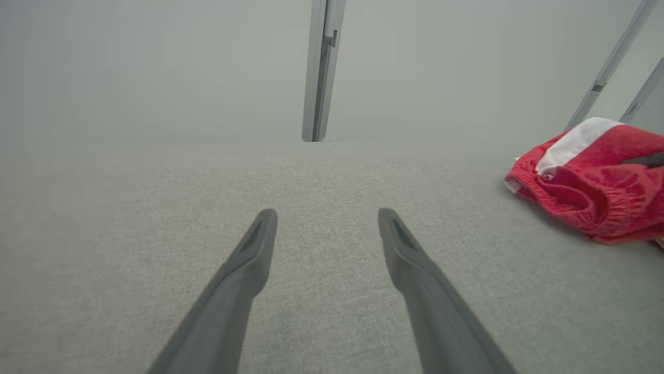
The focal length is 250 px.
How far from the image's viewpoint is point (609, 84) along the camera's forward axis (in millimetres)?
841

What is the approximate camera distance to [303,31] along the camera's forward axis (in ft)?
1.826

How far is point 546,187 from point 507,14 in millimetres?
651

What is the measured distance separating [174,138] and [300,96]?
320mm

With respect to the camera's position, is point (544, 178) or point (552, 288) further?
point (544, 178)

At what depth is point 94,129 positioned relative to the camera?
1.770 feet

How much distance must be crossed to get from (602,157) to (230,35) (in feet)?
2.077

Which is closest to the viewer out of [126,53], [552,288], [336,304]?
[336,304]

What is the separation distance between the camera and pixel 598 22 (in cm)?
72.3

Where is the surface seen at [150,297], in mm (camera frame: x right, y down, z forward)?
(-105, 57, 143)

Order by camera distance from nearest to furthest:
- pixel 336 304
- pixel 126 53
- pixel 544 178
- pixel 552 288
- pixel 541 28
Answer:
pixel 336 304
pixel 552 288
pixel 544 178
pixel 126 53
pixel 541 28

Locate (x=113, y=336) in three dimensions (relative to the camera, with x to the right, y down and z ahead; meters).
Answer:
(-0.112, 0.071, 0.124)

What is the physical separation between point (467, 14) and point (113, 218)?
2.707 ft

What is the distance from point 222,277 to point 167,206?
0.583 feet

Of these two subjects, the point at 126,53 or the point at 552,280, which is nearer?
the point at 552,280

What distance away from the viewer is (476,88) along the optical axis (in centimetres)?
75.6

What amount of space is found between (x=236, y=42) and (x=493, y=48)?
2.222 ft

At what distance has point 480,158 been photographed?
40.0 centimetres

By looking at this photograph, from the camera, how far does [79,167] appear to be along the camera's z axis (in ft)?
0.798

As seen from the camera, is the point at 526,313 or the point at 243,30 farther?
the point at 243,30

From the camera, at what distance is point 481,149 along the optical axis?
17.41 inches

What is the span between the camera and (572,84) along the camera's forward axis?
83.3cm

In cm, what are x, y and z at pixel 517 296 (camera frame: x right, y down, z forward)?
(13.2, 7.1, 18.0)
